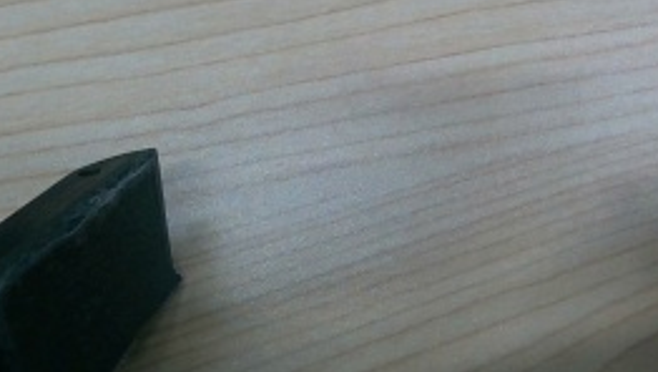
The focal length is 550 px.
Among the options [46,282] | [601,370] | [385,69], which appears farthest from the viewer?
[385,69]

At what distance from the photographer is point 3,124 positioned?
146 millimetres

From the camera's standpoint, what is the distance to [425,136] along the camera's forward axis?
0.138 meters

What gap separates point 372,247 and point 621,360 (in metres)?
0.061

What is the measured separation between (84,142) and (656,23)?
0.159 m

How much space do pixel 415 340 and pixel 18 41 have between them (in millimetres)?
131

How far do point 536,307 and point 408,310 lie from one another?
0.030 meters

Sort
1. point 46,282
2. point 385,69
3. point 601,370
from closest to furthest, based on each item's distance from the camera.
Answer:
point 46,282, point 601,370, point 385,69

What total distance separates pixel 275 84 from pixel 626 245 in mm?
97

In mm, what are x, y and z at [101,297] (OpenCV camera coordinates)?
(-31, 15, 79)

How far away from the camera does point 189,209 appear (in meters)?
0.135

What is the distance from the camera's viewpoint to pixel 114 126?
0.144 metres

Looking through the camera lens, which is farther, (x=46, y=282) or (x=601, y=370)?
(x=601, y=370)

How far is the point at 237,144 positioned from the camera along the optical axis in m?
0.140

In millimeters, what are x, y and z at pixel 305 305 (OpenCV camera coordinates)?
(-5, 27, 126)

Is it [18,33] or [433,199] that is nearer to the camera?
[433,199]

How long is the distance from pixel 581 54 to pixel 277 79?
0.084m

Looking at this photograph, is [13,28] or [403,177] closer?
[403,177]

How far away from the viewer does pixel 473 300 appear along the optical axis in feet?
0.408

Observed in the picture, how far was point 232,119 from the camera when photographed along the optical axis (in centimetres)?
14.3

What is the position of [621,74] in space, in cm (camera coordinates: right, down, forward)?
(8.1, -3.1, 14.1)

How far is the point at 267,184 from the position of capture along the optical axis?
0.448 ft

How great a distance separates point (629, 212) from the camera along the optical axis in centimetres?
12.9
